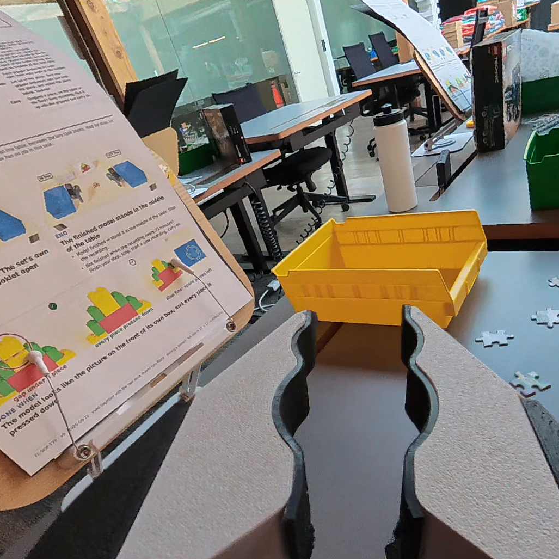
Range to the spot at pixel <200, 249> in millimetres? 540 millimetres
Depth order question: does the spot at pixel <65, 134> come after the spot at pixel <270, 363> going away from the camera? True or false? true
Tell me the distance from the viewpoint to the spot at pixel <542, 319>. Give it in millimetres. 549 millimetres
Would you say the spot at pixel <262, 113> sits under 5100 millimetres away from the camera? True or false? true
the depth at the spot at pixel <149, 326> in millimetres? 472 millimetres
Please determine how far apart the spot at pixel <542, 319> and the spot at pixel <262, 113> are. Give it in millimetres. 3320 millimetres
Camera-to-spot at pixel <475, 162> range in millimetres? 1216 millimetres
